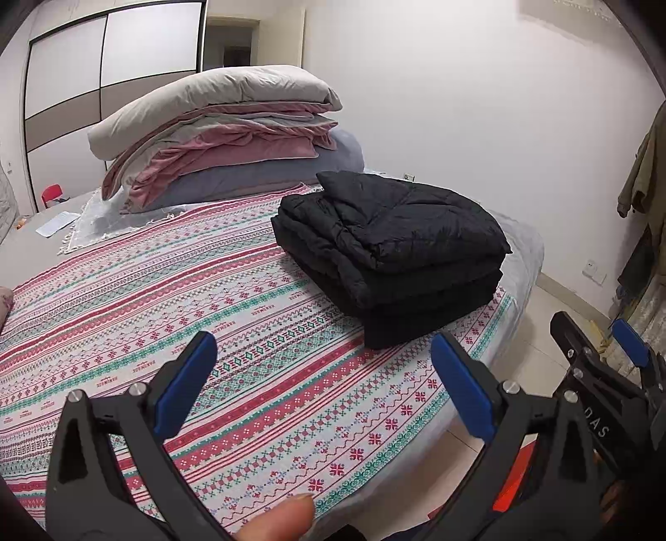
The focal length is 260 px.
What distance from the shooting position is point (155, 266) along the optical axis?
454 mm

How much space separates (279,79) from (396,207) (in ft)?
2.122

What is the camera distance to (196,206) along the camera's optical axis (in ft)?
2.273

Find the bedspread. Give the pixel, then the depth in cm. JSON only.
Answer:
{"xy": [258, 375], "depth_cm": 27.9}

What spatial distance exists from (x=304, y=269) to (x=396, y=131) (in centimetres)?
168.1

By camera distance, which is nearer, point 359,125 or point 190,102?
point 190,102

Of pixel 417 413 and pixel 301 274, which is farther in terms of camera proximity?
pixel 301 274

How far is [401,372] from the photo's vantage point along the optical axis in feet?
0.953

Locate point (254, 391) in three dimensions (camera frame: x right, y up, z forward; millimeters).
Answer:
(-78, -144, 258)

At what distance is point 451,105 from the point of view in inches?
50.10

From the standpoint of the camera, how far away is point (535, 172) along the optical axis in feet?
3.343

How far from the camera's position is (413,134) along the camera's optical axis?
1.571 metres

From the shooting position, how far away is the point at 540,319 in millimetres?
865

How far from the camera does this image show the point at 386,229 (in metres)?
0.270

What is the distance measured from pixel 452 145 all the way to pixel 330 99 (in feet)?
3.405

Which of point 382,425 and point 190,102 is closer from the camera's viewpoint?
point 382,425

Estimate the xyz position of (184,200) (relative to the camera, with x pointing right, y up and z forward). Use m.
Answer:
(-0.425, 0.196, 0.688)

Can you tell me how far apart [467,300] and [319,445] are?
0.299 meters
